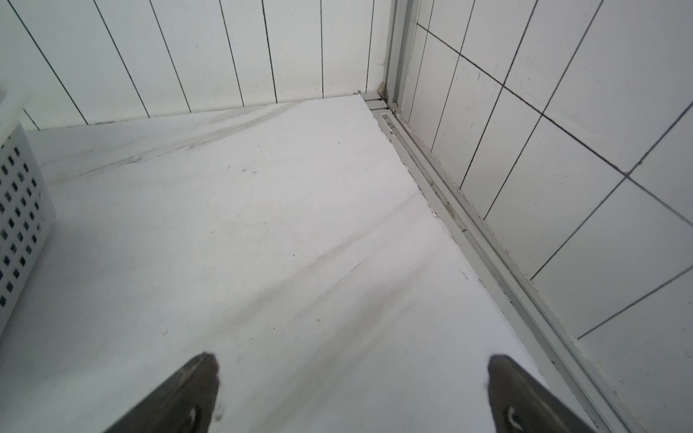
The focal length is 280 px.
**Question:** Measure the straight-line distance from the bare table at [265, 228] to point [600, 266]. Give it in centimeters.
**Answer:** 30 centimeters.

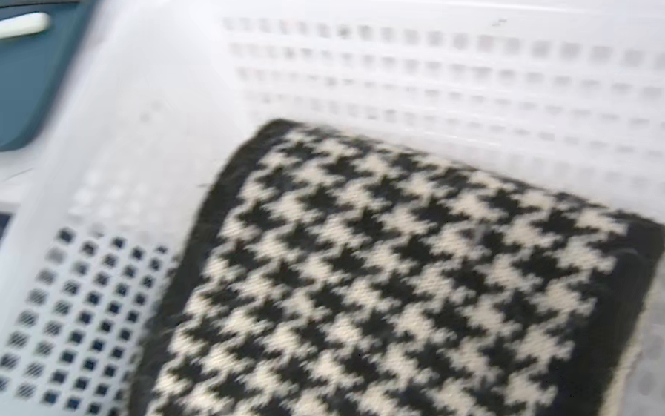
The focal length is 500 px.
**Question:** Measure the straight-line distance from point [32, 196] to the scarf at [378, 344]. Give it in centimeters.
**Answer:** 18 centimeters.

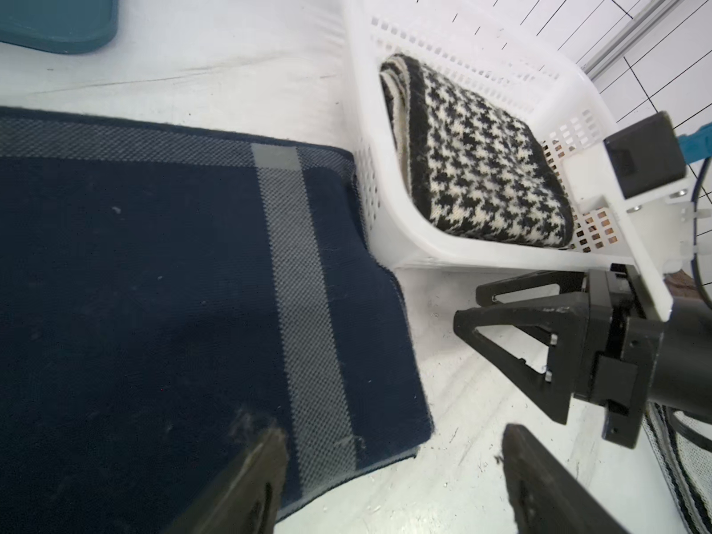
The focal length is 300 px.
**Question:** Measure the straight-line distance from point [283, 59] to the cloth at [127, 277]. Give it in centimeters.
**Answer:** 24 centimeters.

